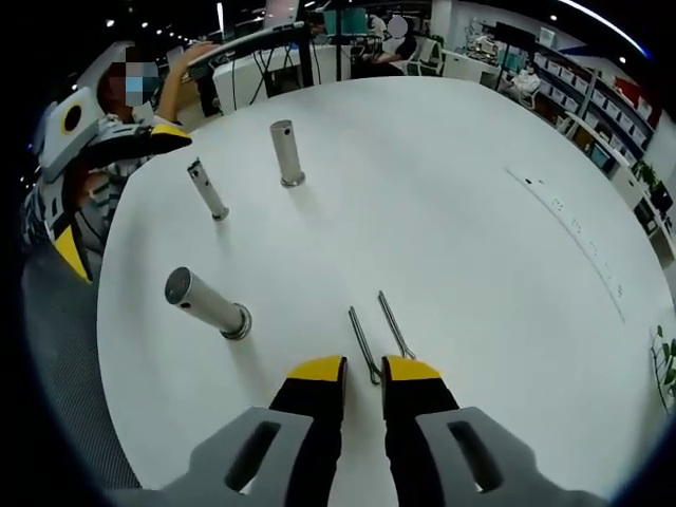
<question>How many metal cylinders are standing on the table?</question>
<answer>There are three metal cylinders on the table.</answer>
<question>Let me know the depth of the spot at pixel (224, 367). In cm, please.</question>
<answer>12.1</answer>
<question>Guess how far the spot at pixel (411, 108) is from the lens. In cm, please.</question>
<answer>32.8</answer>
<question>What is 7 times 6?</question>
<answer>Seven times six is 42.</answer>
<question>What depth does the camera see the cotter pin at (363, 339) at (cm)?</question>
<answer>13.3</answer>
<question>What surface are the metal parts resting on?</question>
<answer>They are resting on a white tabletop.</answer>
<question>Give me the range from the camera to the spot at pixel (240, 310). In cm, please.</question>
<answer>13.5</answer>
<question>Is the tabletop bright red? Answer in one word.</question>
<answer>No</answer>
